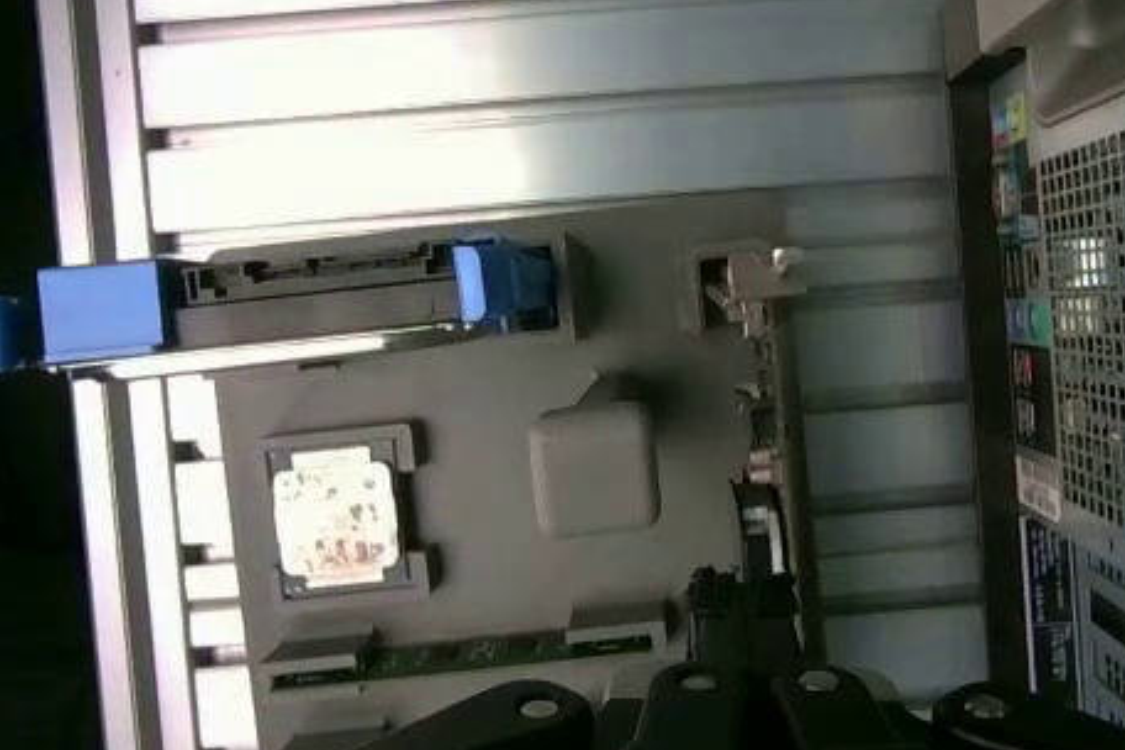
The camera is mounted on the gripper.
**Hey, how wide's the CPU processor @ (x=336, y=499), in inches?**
1.9 inches

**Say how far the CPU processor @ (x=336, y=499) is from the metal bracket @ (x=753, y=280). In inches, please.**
7.6 inches

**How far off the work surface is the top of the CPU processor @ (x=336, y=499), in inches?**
0.8 inches

